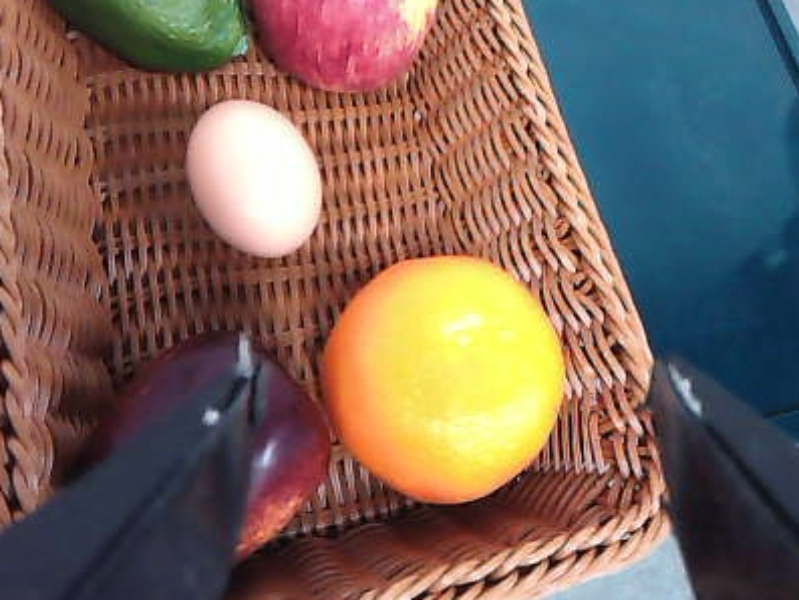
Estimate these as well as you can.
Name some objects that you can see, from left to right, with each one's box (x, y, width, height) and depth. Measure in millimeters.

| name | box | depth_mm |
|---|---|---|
| brown egg | [185, 101, 137, 157] | 308 |
| orange fruit | [322, 256, 244, 247] | 272 |

